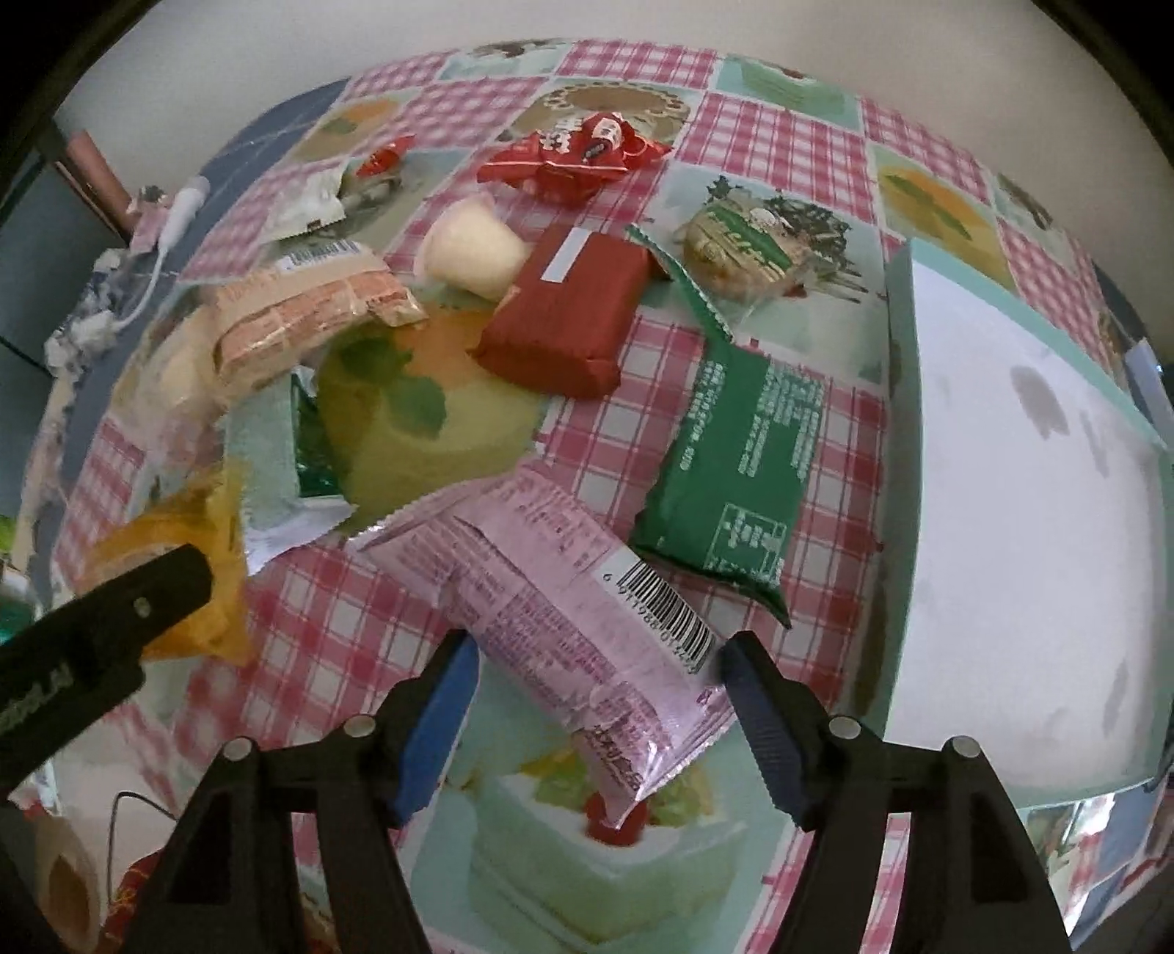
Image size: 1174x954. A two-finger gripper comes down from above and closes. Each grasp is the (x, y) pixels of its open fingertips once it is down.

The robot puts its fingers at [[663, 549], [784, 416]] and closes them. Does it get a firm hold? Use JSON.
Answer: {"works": false, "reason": "too_narrow"}

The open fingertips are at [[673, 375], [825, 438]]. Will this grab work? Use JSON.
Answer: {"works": true}

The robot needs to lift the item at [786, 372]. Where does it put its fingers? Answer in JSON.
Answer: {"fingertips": [[638, 439], [815, 517]]}

